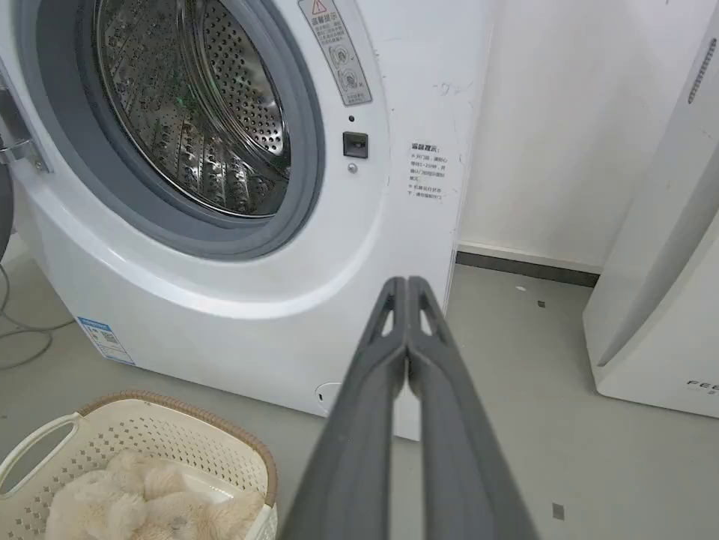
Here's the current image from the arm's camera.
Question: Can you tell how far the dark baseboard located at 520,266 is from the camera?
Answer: 905 millimeters.

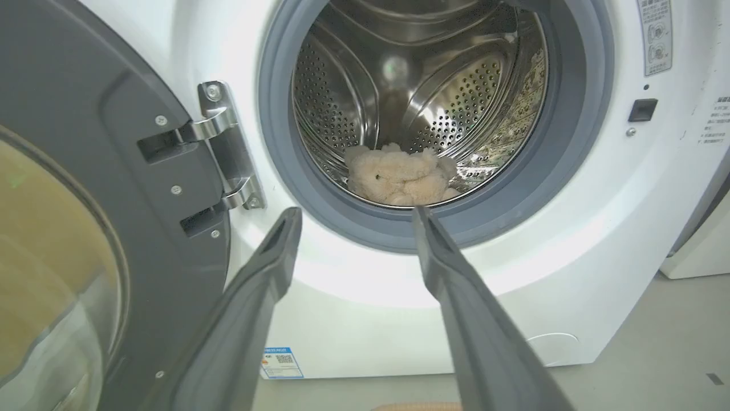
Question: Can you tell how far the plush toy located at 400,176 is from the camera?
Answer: 493 millimeters.

